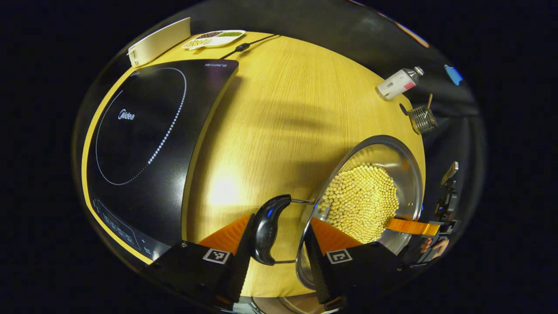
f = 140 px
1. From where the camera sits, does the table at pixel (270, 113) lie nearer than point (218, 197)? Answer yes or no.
No
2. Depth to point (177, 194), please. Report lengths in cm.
Relative to the camera, point (177, 194) sits at a depth of 10.5 cm.
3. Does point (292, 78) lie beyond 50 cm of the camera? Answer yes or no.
No
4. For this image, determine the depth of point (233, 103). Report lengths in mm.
From the lens, point (233, 103) is about 178 mm away.
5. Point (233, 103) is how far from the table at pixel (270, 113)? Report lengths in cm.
The actual distance between the table at pixel (270, 113) and point (233, 103) is close to 5.8 cm.
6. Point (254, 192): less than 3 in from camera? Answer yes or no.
No
